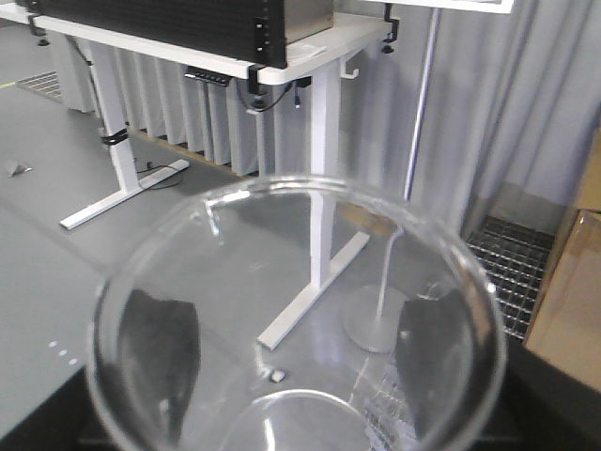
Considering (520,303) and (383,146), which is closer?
(520,303)

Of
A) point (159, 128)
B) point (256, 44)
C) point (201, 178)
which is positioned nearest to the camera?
point (256, 44)

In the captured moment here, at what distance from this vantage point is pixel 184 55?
3.537 ft

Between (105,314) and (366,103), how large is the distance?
1642 mm

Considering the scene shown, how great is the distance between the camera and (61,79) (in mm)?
2865

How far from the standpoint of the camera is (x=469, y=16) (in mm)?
1360

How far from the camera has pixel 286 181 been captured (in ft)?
0.40

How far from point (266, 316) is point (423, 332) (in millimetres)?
1285

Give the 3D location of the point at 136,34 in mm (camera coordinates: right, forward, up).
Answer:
(-412, 1188, 450)

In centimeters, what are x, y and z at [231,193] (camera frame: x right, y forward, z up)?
(-1.7, 11.9, 0.5)

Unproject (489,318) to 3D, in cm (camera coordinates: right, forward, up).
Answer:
(3.7, 9.0, -2.1)

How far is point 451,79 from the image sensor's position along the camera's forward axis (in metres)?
1.48

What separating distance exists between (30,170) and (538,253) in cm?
230.5

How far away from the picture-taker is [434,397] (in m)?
0.09

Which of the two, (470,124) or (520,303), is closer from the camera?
(520,303)

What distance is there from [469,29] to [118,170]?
151.1 centimetres

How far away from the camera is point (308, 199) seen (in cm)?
11.9

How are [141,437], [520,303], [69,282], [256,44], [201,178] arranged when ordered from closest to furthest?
[141,437] < [256,44] < [520,303] < [69,282] < [201,178]

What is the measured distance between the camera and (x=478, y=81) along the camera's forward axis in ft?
4.63

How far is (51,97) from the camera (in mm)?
3172

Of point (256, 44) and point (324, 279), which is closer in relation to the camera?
point (256, 44)

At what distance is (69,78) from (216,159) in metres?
1.23

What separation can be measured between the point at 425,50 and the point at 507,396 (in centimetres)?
104.9
